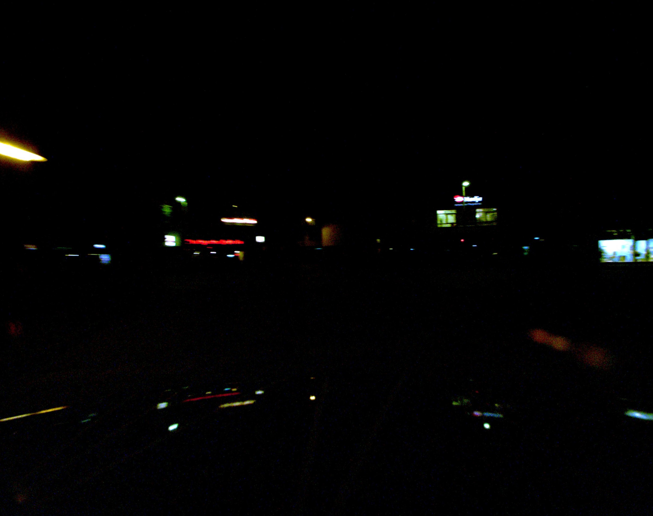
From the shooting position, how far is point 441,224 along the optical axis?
2529 centimetres

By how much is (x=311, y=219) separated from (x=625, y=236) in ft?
133

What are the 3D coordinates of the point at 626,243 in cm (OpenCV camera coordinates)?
(3023, -172, 2321)

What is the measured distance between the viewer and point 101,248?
101 feet

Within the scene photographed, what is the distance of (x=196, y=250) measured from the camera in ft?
101

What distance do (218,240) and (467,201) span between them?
31362 millimetres

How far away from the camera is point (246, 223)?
111 feet

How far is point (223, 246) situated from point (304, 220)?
20990 millimetres

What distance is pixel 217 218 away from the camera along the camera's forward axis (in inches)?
1255

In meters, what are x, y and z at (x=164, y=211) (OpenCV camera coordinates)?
(-17.15, -5.12, 24.03)

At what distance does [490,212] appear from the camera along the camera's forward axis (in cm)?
2454

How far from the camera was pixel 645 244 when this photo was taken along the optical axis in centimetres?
2275

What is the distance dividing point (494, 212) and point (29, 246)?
2413 inches

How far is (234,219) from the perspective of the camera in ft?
107

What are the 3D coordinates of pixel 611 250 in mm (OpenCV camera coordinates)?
(29386, -1024, 23760)

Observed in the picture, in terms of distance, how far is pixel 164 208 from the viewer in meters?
23.6
